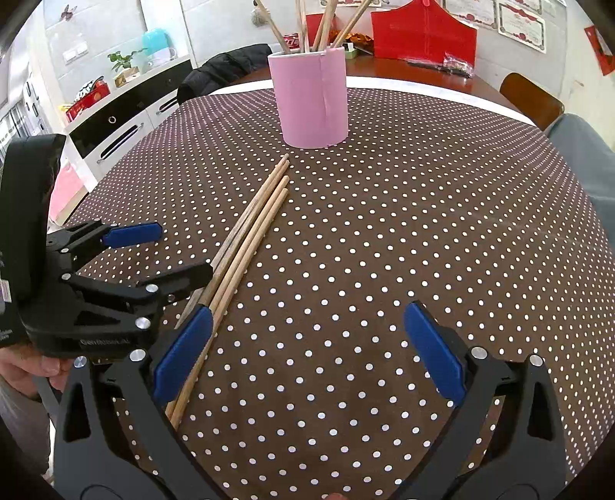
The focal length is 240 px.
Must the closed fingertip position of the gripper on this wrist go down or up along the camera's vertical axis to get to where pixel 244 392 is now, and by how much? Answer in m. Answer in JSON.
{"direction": "down", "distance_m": 0.050}

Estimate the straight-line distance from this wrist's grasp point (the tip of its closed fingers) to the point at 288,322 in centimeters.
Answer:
2.0

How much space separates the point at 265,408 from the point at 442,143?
0.31 metres

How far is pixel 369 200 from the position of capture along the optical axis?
7.48 inches

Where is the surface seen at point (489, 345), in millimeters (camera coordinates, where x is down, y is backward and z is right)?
(66, -102, 111)

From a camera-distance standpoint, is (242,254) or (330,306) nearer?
(330,306)

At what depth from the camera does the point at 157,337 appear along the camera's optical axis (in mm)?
89

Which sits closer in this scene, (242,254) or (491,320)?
(491,320)

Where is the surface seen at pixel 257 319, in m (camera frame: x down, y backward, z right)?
(0.050, -0.138, -0.031)

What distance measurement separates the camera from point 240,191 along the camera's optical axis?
21.8 centimetres

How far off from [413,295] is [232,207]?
16.5cm

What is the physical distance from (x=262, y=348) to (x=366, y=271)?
0.08m

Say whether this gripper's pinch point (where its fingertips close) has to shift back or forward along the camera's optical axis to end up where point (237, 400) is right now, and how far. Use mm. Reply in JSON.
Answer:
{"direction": "back", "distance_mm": 23}

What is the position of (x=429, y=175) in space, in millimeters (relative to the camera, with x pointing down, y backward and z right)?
(-59, -201, 116)

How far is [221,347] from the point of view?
0.419ft

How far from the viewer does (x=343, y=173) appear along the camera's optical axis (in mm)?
216

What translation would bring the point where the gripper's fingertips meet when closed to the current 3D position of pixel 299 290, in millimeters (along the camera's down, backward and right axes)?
(-3, -18, -7)

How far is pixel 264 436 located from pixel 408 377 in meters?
0.08

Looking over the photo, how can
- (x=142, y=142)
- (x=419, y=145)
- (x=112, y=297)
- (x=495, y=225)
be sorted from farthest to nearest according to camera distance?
(x=142, y=142) → (x=419, y=145) → (x=495, y=225) → (x=112, y=297)

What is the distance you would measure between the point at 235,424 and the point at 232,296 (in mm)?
84

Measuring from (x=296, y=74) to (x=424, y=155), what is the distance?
155 mm

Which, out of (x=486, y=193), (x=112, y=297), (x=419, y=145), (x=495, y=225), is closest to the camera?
(x=112, y=297)

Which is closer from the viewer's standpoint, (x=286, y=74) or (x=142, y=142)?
(x=286, y=74)

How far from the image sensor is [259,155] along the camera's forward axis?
0.26 meters

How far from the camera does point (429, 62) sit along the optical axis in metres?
0.60

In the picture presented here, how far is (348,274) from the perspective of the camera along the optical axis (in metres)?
0.15

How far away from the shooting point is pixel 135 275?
0.17 metres
